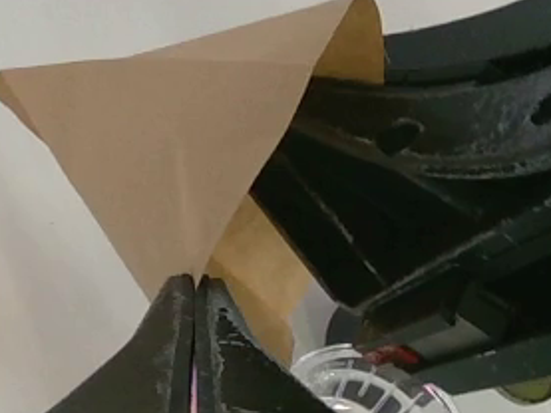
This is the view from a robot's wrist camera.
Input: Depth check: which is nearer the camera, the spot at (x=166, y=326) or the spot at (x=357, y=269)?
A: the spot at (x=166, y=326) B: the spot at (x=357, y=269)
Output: A
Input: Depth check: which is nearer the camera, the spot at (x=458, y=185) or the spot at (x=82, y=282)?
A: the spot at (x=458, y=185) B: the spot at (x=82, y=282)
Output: A
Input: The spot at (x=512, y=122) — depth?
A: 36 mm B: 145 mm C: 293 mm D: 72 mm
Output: B
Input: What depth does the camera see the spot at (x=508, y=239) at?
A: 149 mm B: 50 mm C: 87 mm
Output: A
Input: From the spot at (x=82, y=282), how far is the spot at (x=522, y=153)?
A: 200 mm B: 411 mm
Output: B
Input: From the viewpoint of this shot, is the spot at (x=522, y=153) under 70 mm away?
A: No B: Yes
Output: A
